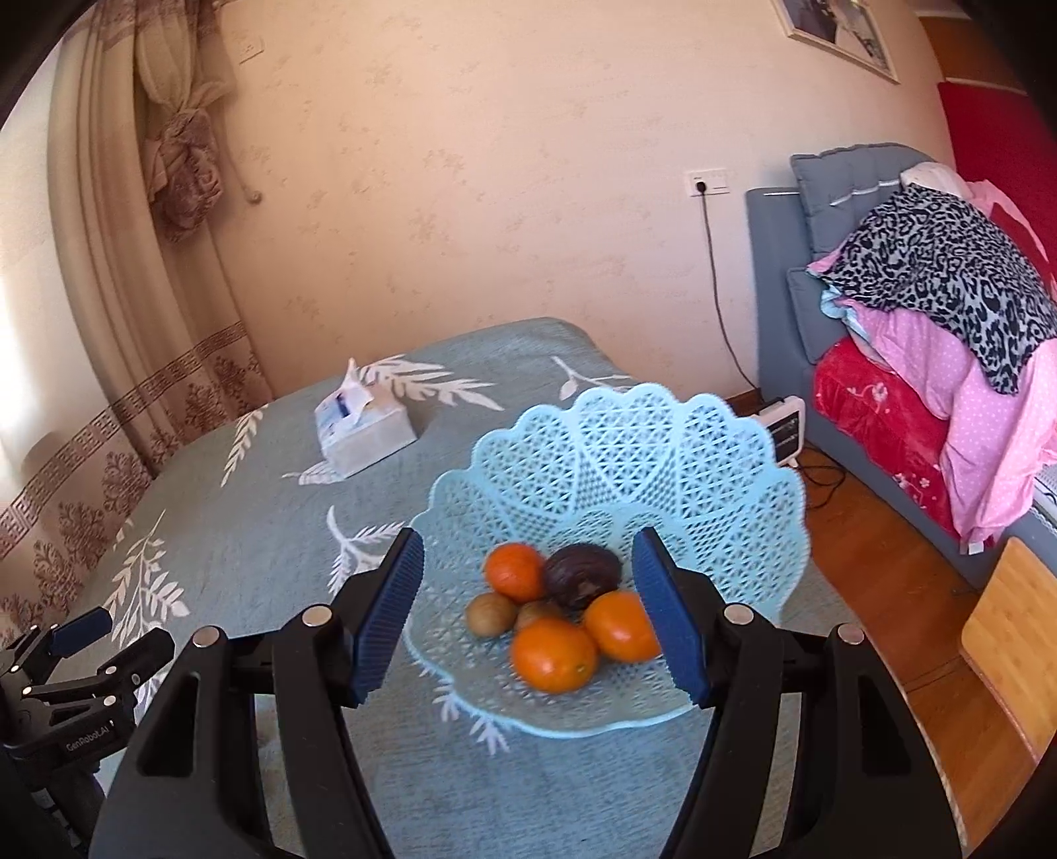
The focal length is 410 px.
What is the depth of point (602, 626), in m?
0.169
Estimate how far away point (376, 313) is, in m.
1.096
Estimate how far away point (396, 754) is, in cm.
15.7
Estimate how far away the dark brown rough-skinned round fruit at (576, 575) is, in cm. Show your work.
True size ~ 3.8 cm
Opposite edges: (549, 592), (613, 553)
Size in the image = sqrt((613 - 549)**2 + (592 - 553)**2) = 75 px
Depth = focal length * true size / size in the image = 410 * 3.8 / 75 = 20.8 cm
